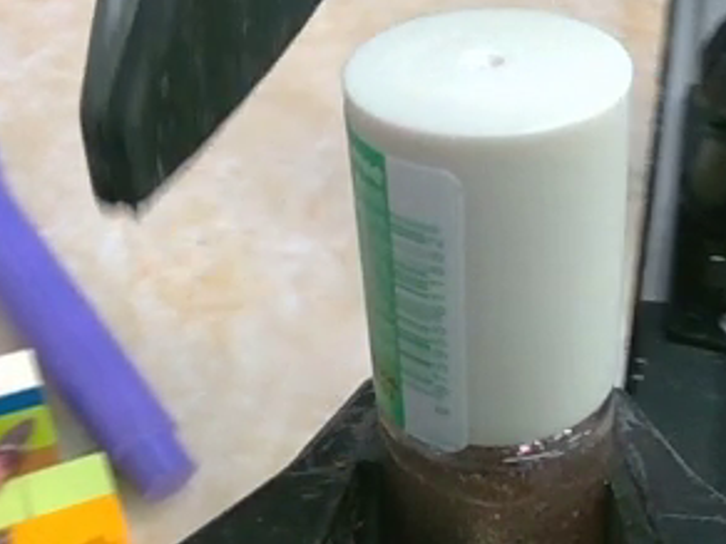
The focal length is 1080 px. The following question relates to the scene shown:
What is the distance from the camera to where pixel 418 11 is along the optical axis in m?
0.687

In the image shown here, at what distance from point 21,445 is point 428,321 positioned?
38.1cm

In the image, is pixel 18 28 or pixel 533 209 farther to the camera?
pixel 18 28

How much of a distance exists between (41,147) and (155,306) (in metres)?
0.121

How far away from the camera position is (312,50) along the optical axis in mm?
656

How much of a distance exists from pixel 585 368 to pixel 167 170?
0.156ft

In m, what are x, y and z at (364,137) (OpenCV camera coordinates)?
(0.000, -0.010, 0.083)

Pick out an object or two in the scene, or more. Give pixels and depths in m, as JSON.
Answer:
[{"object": "purple pen", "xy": [31, 289], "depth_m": 0.492}, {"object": "bottle", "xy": [491, 537], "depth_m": 0.102}]

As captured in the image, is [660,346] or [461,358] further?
[660,346]

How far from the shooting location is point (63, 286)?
49.7 centimetres

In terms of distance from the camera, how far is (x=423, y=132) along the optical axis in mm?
78

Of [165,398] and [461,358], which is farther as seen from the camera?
[165,398]

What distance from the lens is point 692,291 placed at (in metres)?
0.550

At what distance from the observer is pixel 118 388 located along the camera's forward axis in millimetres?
469

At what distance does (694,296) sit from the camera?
0.549 meters

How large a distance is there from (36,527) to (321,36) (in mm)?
356

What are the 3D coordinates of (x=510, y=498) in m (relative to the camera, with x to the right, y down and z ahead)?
(0.014, 0.021, 0.099)

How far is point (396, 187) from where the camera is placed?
82 millimetres
